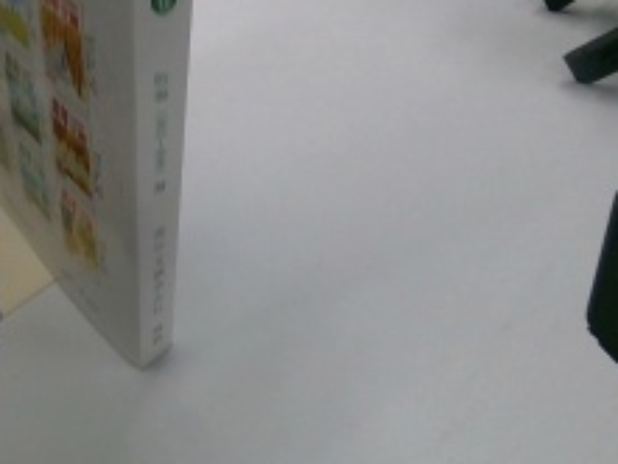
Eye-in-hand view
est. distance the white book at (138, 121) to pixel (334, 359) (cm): 13.3
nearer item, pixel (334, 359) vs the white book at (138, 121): white book at (138, 121)
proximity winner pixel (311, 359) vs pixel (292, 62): pixel (311, 359)
